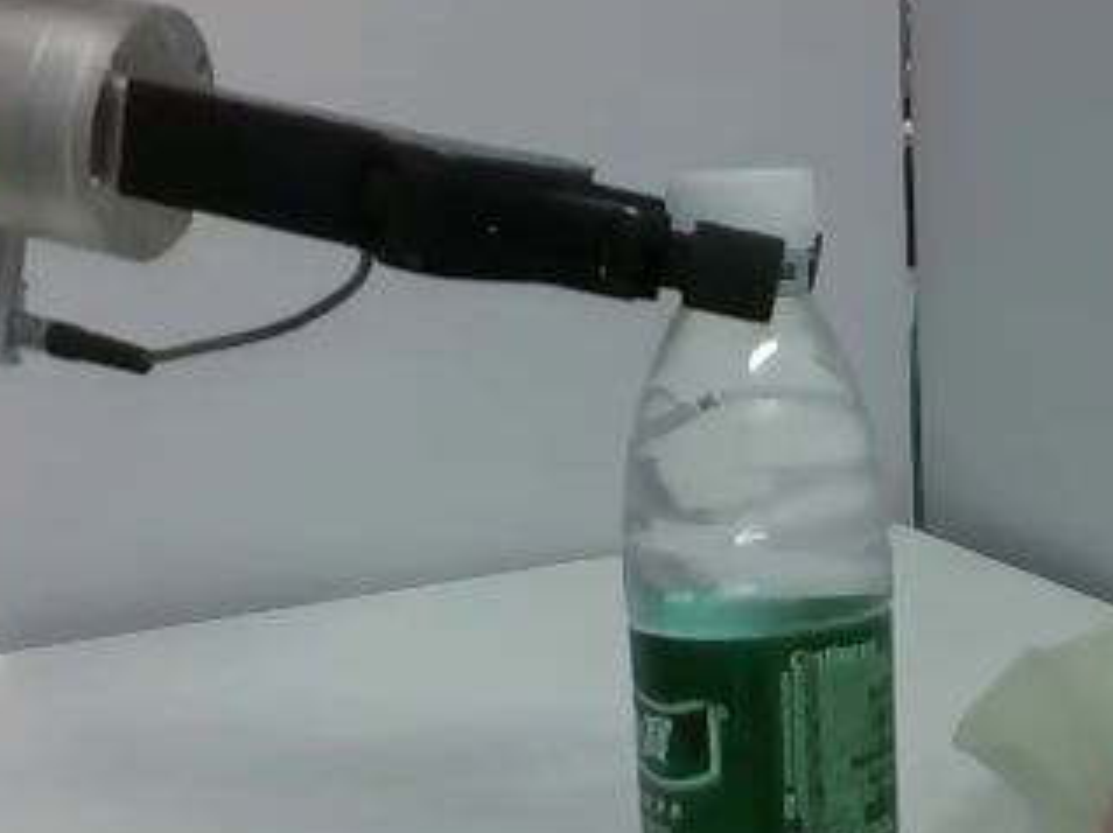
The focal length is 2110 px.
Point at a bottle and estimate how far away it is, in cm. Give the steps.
Location: (757, 491)
Edge pixels: (628, 608), (890, 600)
Size in the image = sqrt((890 - 628)**2 + (608 - 600)**2) = 262 px
Physical size ~ 5.7 cm
Depth = focal length * physical size / size in the image = 2110 * 5.7 / 262 = 45.9 cm
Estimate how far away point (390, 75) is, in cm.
82.2
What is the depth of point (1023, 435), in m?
0.870
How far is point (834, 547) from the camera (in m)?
0.450
